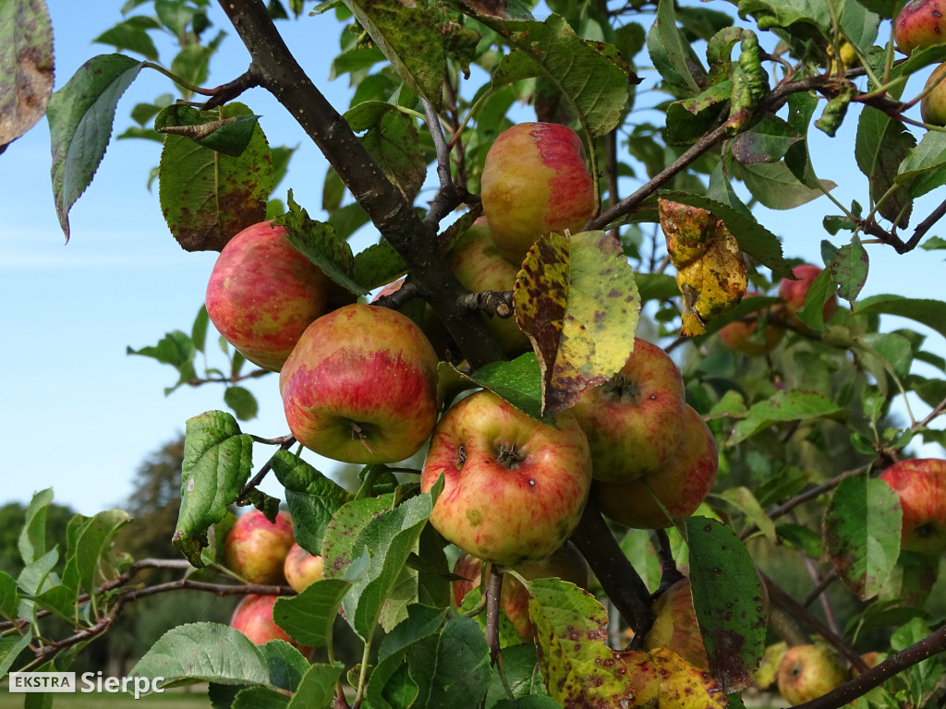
Any idea how far the diseased leaf with brown spots near 577,313 is from the apple near 507,480, in mm? Number only.
82
What is the true 3D distance from the green leaf near 84,124 to the point at 385,442, in mm? Number only.
194
Report the depth value at the green leaf near 84,124. Answer in mm. Number only.
510
Let me know the depth of the point at 431,24. Answer in mm. Number only.
526
For this image, determine the depth of the diseased leaf with brown spots near 577,313. Answer in mm. Number only.
497
